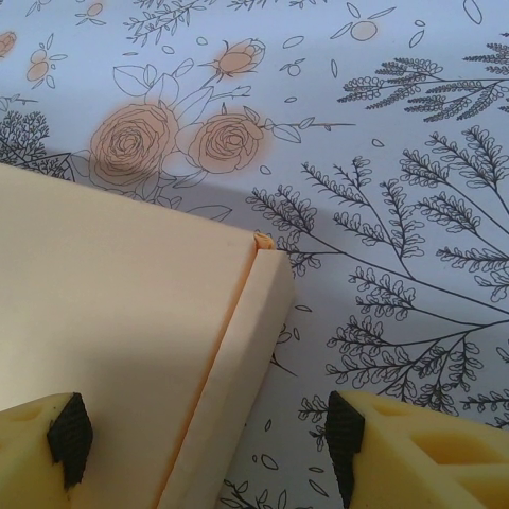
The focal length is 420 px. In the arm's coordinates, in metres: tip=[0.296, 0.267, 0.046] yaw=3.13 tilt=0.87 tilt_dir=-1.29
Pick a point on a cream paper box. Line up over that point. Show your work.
Cream paper box: at (16, 286)
Spot straight below the gripper: (207, 412)
Gap right in the image ≈ -0.051 m
Gap up in the image ≈ 0.033 m
Image right, in the arm's axes = (cos(yaw), sin(yaw)) = (cos(3.13), sin(3.13)) = (-1.000, 0.012)
Image up, in the arm's axes = (-sin(yaw), cos(yaw)) = (-0.012, -1.000)
Move = gap right × image right + gap up × image up = -0.051 × (-1.000, 0.012) + 0.033 × (-0.012, -1.000) = (0.051, -0.034) m
Target = tip + move = (0.296, 0.267) + (0.051, -0.034) = (0.347, 0.233) m
Length of the move = √(0.051² + (-0.034)²) = 0.061 m
Lined up to begin with (within 0.02 m)? 0.061 ≥ 0.02, so no
